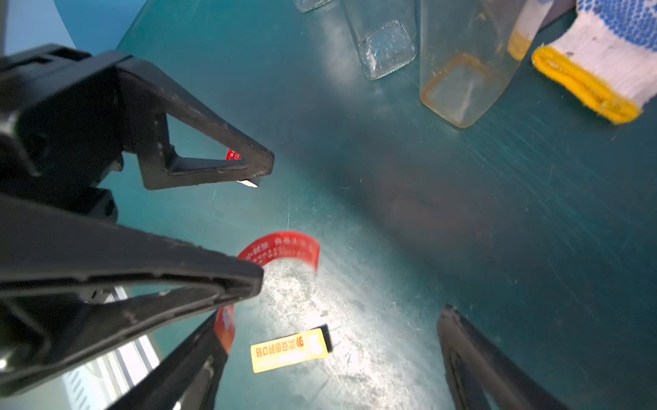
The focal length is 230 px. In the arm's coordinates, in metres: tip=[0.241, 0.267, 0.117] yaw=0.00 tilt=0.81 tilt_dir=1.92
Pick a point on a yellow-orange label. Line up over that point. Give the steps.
Yellow-orange label: at (288, 351)
Going straight down, the gripper lands at: (373, 293)
Offset right in the image ≈ -0.078 m
Offset up in the image ≈ -0.048 m
Image right, in the arm's axes = (cos(yaw), sin(yaw)) = (cos(0.00), sin(0.00)) = (1.000, 0.000)
Image up, in the arm's axes = (-sin(yaw), cos(yaw)) = (0.000, 1.000)
Move = offset right × image right + offset up × image up = -0.078 × (1.000, 0.000) + (-0.048) × (0.000, 1.000) = (-0.078, -0.048) m
Target = tip + move = (0.241, 0.267) + (-0.078, -0.048) = (0.163, 0.219) m
Length of the move = √((-0.078)² + (-0.048)²) = 0.092 m
Lined up before the move (within 0.02 m)? 0.092 ≥ 0.02, so no
